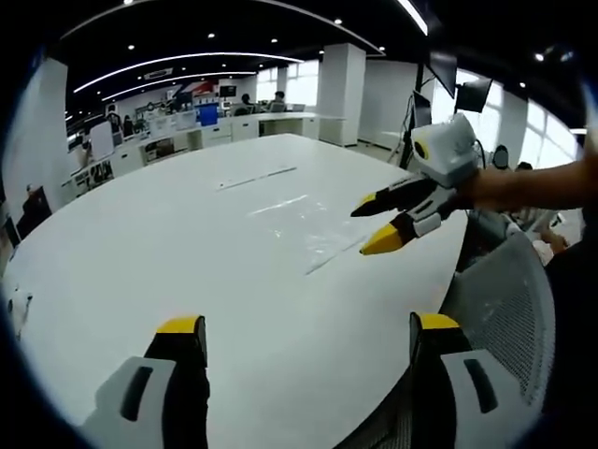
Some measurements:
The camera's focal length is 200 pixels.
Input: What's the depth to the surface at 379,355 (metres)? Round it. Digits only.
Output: 0.19
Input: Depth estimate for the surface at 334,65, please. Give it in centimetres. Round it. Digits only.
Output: 343
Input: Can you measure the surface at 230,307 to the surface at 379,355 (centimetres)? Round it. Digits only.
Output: 21
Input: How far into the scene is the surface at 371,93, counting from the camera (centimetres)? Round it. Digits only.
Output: 413
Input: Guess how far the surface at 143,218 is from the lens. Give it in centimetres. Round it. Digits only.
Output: 40
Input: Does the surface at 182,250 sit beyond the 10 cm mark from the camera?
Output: yes
